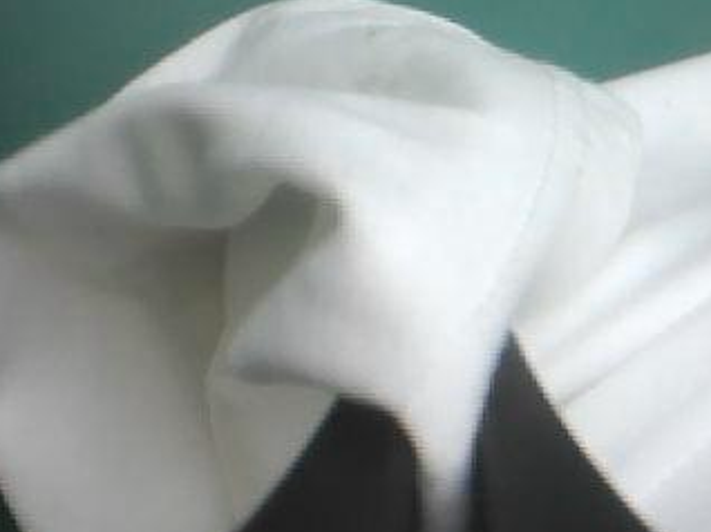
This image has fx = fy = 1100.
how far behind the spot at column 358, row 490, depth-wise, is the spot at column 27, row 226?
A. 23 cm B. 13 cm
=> B
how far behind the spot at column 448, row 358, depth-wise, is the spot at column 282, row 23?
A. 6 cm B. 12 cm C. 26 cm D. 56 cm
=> B
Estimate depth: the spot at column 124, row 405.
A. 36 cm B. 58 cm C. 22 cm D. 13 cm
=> C
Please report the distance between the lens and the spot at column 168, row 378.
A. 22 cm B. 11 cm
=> A
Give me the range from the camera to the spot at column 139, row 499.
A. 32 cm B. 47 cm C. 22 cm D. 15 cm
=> C
